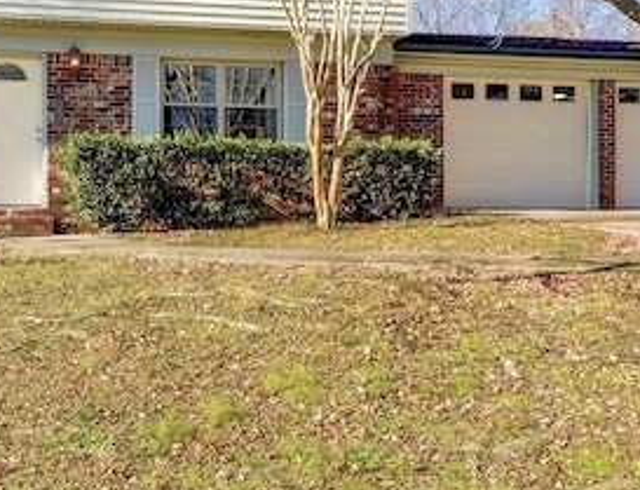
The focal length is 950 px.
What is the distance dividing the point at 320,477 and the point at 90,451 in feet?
3.36

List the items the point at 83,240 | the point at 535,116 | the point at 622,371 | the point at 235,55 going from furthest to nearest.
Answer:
1. the point at 535,116
2. the point at 235,55
3. the point at 83,240
4. the point at 622,371

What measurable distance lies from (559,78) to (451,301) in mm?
8971

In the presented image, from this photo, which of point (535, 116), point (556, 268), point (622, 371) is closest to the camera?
point (622, 371)

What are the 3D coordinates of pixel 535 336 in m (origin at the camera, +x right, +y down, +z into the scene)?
(1.26, 0.54, 5.87)

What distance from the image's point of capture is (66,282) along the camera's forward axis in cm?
728

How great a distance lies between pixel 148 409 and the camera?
4.63 m

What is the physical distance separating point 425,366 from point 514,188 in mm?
9662

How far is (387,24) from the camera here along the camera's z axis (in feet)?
40.8

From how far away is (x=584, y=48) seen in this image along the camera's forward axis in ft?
47.1

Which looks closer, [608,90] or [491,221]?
[491,221]

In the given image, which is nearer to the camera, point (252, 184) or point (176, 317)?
point (176, 317)

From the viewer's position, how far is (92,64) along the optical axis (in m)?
11.6

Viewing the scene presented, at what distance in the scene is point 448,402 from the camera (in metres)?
4.88

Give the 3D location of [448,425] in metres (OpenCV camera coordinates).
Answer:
(0.59, 0.85, 4.61)

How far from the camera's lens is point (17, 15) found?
35.7 feet

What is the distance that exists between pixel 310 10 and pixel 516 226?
368 centimetres

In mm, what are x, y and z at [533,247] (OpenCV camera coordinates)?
(1977, 13, 9274)

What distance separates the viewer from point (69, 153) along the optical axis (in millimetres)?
10787

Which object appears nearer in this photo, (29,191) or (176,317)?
(176,317)

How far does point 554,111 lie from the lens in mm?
14754

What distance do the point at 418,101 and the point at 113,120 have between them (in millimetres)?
4352

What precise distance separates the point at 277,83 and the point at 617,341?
25.5ft
